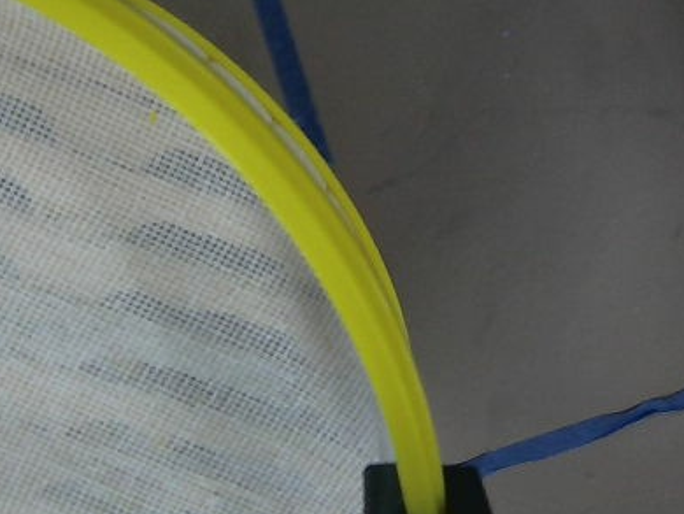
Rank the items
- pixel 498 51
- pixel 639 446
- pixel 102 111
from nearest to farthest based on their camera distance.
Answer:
pixel 102 111 < pixel 498 51 < pixel 639 446

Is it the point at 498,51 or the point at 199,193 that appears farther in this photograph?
the point at 498,51

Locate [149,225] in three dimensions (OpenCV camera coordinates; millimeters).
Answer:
(-37, -6, 158)

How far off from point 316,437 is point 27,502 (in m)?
0.06

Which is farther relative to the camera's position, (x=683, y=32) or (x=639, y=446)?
(x=639, y=446)

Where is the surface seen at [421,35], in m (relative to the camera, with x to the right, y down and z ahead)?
(0.030, -0.082, 0.299)

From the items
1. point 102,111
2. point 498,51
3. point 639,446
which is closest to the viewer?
point 102,111

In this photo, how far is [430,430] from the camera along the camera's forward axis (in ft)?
0.46

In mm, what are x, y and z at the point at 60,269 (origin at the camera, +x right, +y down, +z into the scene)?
(-55, 2, 160)

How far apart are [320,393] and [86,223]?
2.20 inches

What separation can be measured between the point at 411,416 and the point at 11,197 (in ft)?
0.28

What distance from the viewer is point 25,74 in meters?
0.15

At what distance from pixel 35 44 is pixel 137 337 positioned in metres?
0.06

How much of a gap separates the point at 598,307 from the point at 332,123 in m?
0.13

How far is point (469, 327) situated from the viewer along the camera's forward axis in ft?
1.04

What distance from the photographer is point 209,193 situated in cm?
15.5

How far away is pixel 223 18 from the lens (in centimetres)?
29.6

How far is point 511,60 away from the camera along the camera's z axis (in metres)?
0.30

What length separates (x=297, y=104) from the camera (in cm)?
30.2

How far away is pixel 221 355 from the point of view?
0.16 meters

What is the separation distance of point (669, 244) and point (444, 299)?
0.09 meters

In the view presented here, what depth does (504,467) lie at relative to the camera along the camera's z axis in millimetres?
327

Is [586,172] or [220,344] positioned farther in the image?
[586,172]
